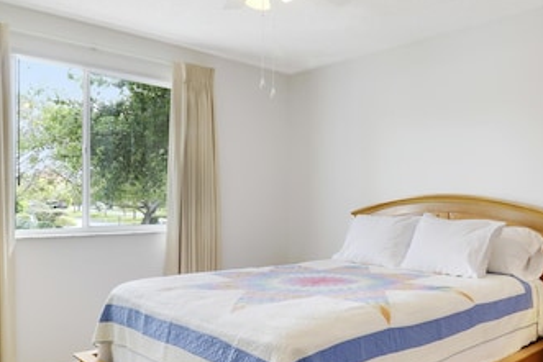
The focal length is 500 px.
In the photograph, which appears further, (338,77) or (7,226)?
(338,77)

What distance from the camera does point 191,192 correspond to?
4358mm

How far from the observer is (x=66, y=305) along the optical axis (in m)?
3.86

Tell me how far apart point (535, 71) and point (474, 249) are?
4.36 ft

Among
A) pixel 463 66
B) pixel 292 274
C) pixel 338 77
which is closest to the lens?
pixel 292 274

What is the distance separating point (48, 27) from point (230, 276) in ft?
7.36

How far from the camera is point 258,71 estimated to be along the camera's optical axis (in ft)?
16.5

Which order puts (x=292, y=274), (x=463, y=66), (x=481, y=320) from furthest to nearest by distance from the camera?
1. (x=463, y=66)
2. (x=292, y=274)
3. (x=481, y=320)

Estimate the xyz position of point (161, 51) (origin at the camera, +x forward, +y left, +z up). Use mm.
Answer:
(4393, 873, 1061)

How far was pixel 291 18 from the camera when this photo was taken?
12.1 ft

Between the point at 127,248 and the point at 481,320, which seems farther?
the point at 127,248

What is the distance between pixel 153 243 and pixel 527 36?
3.27 meters

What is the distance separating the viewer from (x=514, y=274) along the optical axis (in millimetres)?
2864

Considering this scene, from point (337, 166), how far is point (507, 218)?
5.96ft

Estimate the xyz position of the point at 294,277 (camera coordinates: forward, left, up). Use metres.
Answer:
(2.97, -0.15, -0.58)

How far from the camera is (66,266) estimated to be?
3.89m

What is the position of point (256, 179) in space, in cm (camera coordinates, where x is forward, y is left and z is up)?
(496, 11, 1)

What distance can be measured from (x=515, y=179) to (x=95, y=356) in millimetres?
2837

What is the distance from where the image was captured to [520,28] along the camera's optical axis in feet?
10.8

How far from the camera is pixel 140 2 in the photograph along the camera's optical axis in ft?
11.6

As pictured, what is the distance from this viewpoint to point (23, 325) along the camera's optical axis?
3.68 metres

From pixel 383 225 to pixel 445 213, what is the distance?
49cm
